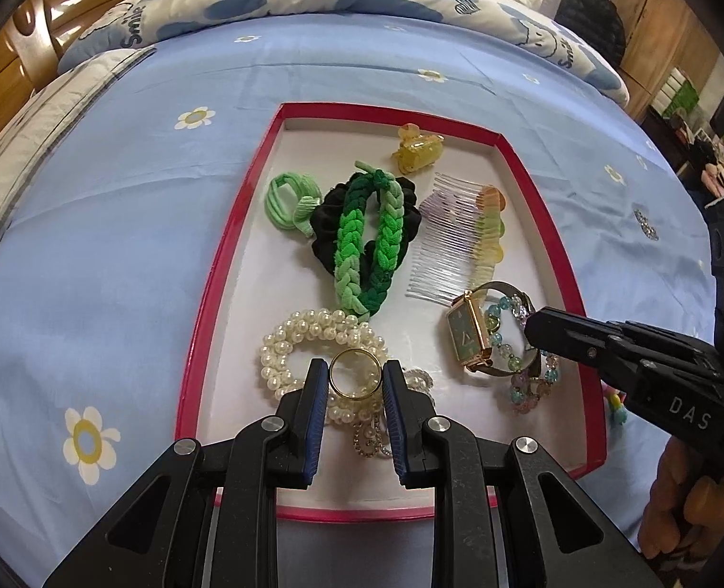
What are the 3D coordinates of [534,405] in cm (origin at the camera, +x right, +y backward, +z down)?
(10.0, -14.1, 6.5)

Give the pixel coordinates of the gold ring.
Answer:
(356,373)

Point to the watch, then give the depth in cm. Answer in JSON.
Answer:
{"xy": [468, 335], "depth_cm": 14.0}

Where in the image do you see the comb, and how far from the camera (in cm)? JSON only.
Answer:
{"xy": [458, 237], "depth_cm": 18.5}

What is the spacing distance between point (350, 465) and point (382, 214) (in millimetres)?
125

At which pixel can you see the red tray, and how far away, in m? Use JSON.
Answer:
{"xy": [215, 285], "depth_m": 0.131}

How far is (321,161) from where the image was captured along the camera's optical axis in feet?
0.703

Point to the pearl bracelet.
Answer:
(316, 335)

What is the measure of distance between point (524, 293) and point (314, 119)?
222 millimetres

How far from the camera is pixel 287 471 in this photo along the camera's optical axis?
0.213 feet

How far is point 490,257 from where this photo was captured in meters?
0.174

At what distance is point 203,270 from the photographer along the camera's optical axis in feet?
0.515

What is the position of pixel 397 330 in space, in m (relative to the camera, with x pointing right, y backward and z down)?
(0.019, -0.154, 0.019)

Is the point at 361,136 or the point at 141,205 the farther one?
the point at 361,136

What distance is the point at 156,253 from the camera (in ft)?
0.517

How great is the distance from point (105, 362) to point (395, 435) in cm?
16.3

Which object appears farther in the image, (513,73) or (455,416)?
(513,73)

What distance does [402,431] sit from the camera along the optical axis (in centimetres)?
7.9

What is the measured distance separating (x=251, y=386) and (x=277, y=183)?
0.433 feet

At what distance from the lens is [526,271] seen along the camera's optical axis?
0.613ft

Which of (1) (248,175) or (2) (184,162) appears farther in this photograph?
(2) (184,162)

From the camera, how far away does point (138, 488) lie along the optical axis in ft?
0.144
